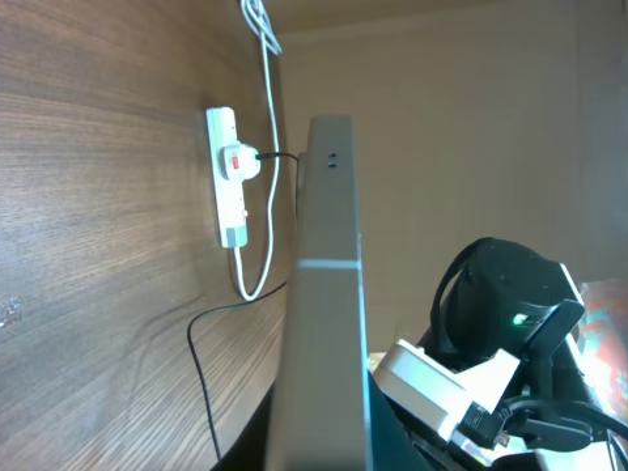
Query: Which one is deeper in the image, the surface at 274,372 or the surface at 403,289?
Result: surface at 403,289
Query: What distance is the surface at 279,300 from the camera at? I need it in mm. Leave out the unit.
Result: 876
Query: Between the surface at 153,66 and the surface at 261,254, which is at greater depth?
Result: surface at 261,254
Query: Is the distance from the camera to the surface at 38,366 greater than the distance to the surface at 267,42?
Result: no
Query: From the surface at 261,254, how far is the surface at 38,366? I need it in mm. Leave out the unit.
Result: 485
Query: I'm wondering how far the surface at 153,66 is from the surface at 403,289. I need it in mm. Leave out the unit.
Result: 722
Query: distance from the surface at 274,372 to the surface at 279,300? I need it in mm. Leave out the unit.
Result: 142
